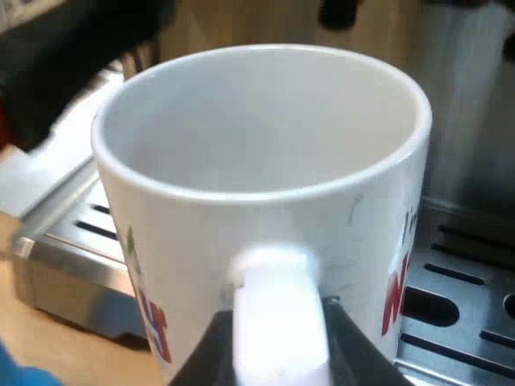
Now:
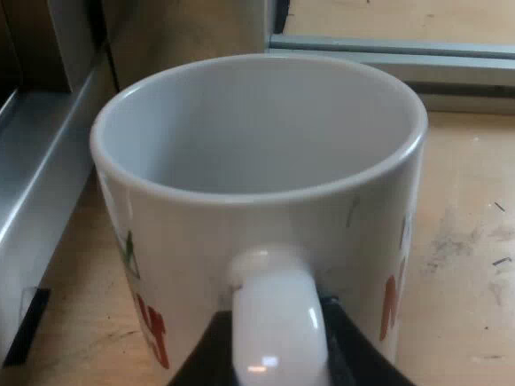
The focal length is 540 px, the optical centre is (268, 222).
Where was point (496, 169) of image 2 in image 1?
out of view
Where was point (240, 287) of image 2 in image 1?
moved
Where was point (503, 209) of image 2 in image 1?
out of view
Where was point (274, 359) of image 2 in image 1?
moved
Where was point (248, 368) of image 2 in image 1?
moved
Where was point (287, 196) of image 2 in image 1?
moved
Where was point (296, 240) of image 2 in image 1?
moved
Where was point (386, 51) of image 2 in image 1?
out of view
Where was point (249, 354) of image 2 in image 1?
moved
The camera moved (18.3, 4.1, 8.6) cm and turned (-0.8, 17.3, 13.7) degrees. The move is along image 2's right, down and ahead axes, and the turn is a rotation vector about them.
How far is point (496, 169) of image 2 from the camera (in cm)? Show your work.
Same point in image 1: out of view, so can't triangulate
Estimated depth ≈ 29.0 cm
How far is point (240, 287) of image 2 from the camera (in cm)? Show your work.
Same point in image 1: it moved, so can't triangulate
Estimated depth ≈ 10.5 cm
